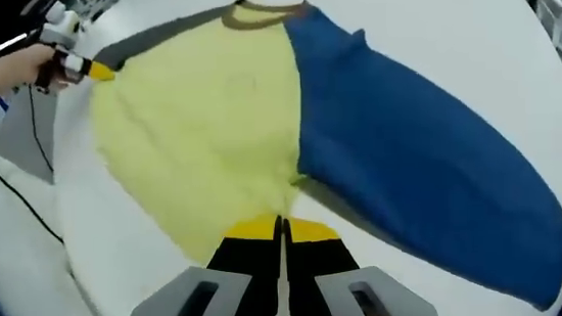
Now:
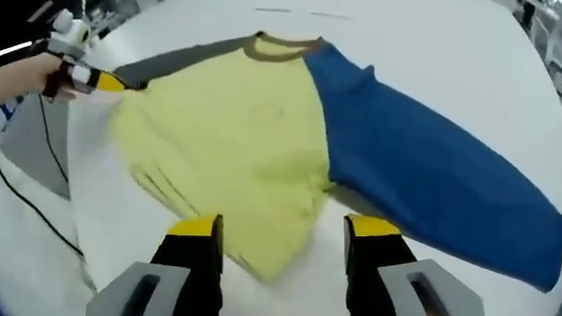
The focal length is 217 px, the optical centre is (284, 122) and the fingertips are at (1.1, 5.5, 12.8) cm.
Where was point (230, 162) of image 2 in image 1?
[195, 142]
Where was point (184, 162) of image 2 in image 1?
[149, 144]
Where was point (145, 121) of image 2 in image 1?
[120, 100]
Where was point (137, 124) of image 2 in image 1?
[112, 105]
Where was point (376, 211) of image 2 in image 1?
[351, 208]
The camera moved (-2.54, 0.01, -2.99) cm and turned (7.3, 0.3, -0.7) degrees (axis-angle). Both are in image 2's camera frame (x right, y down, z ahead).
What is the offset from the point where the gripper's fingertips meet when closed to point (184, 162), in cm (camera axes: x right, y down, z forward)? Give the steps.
Same point in image 1: (149, 144)
Lens distortion: too large to triangulate
Depth ≈ 20.0 cm
Right of the camera ≈ -10.0 cm
Down from the camera ≈ 4.0 cm
Offset = (right, down, depth) − fingertips = (-10.0, 4.0, 20.0) − (1.1, 5.5, 12.8) = (-11.1, -1.5, 7.2) cm
Would closing now pinch that exact spot? no
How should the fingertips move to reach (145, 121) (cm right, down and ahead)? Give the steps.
Same point in image 1: (120, 100)
Lens distortion: too large to triangulate
Depth ≈ 26.3 cm
Right of the camera ≈ -19.6 cm
Down from the camera ≈ -0.2 cm
Offset = (right, down, depth) − fingertips = (-19.6, -0.2, 26.3) − (1.1, 5.5, 12.8) = (-20.7, -5.7, 13.5) cm
Would closing now pinch that exact spot? no
